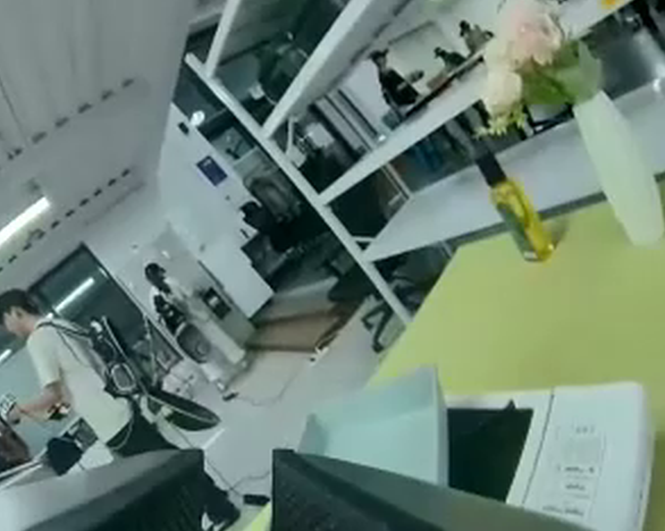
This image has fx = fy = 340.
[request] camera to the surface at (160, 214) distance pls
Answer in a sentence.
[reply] The range from the camera to the surface at (160, 214) is 13.6 ft.
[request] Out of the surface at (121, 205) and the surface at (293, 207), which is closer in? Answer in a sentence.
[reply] Of the surface at (293, 207) and the surface at (121, 205), the one nearer the lens is the surface at (121, 205).
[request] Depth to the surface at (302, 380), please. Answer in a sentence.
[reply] The camera's distance to the surface at (302, 380) comes out to 8.1 ft.
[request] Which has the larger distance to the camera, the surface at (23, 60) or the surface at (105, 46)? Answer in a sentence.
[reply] Between the surface at (23, 60) and the surface at (105, 46), the object deeper in the scene is the surface at (105, 46).
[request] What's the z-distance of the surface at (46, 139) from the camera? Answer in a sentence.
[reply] From the viewpoint of this photo, the surface at (46, 139) is 6.8 ft away.
